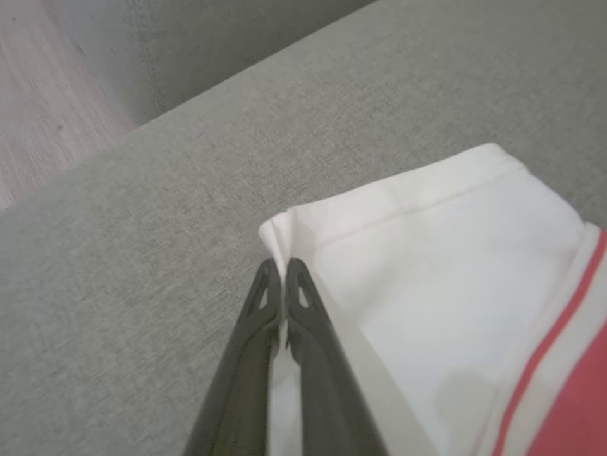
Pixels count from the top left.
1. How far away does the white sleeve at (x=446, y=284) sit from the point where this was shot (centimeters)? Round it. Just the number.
11
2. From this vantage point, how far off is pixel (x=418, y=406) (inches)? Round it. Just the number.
4
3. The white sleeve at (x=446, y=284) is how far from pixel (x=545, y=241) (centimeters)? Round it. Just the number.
4
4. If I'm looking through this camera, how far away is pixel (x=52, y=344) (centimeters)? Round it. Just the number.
11
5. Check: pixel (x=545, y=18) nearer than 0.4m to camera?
yep
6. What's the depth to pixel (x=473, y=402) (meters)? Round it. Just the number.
0.10
